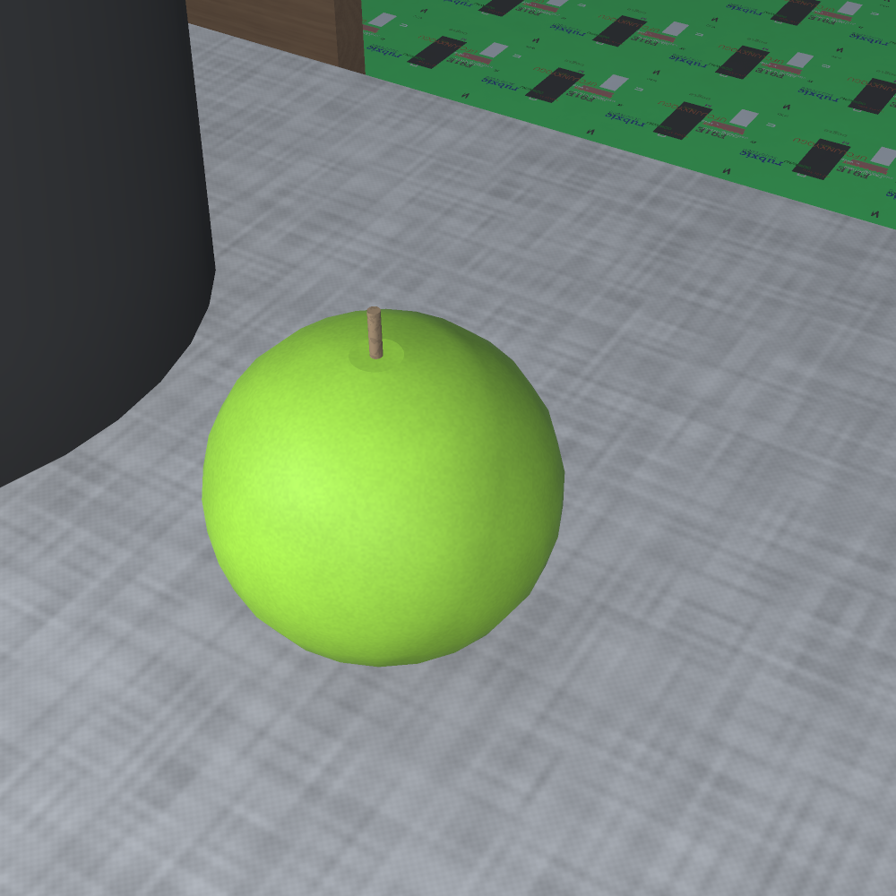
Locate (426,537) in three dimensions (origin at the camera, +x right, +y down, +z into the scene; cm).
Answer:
(-0.4, 1.6, 26.0)

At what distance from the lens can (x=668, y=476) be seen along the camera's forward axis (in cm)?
34.3

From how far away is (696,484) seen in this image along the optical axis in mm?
341

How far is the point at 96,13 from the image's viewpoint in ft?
0.998

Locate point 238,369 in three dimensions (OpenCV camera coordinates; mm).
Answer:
(-54, -20, 376)

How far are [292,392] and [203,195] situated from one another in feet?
0.448

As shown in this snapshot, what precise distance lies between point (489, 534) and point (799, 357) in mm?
144

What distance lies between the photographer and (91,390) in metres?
0.349

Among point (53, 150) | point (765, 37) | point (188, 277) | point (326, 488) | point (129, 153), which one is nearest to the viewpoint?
point (326, 488)

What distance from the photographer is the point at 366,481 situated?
0.258 metres

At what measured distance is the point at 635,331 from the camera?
0.386 m

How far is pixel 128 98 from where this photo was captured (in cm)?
32.4

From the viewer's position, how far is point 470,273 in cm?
40.6

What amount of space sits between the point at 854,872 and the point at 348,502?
11.2cm

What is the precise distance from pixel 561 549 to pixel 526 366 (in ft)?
0.216

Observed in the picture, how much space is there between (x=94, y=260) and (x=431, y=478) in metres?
0.116

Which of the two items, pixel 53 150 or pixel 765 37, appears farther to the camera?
pixel 765 37

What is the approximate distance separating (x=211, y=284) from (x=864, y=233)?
185 millimetres

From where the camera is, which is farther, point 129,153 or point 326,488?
point 129,153

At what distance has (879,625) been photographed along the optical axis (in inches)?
12.10

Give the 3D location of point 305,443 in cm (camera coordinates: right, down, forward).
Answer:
(-2.5, -0.1, 26.2)

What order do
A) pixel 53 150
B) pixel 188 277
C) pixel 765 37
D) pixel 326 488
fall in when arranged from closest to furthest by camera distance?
pixel 326 488 → pixel 53 150 → pixel 188 277 → pixel 765 37
